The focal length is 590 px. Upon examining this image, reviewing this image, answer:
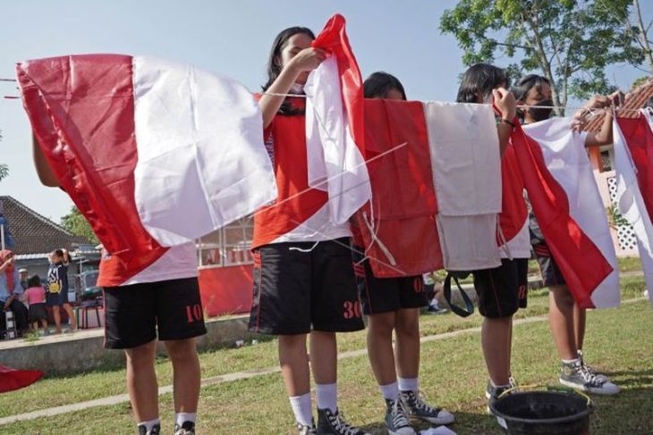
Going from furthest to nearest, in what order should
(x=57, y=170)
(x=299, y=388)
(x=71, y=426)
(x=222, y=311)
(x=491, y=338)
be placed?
(x=222, y=311) → (x=71, y=426) → (x=491, y=338) → (x=299, y=388) → (x=57, y=170)

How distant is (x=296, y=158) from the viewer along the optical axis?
9.11ft

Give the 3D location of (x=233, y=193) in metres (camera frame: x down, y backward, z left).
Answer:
(-0.09, -2.17, 0.35)

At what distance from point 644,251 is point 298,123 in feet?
7.10

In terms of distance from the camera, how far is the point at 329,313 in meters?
2.75

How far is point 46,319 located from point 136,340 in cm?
1031

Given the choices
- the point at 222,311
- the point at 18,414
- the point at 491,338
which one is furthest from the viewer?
the point at 222,311

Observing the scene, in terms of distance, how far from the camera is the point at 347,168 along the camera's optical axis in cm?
259

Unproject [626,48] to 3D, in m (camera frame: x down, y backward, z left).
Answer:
(-5.99, -20.77, -10.63)

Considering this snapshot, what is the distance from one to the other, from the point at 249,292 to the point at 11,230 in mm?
25867

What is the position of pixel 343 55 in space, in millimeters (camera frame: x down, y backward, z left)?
(-751, -2719, -77)

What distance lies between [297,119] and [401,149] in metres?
0.57

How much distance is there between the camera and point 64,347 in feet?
23.5

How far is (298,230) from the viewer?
2717 mm

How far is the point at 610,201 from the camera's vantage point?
535 inches

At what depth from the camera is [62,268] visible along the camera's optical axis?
11.1 m

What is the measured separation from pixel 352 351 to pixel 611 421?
3.72m

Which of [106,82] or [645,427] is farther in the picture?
[645,427]

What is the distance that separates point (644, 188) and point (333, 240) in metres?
2.15

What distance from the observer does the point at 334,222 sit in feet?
8.64

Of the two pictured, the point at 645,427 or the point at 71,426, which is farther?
the point at 71,426

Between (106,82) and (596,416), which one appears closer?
(106,82)

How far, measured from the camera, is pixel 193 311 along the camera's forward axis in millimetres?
2818
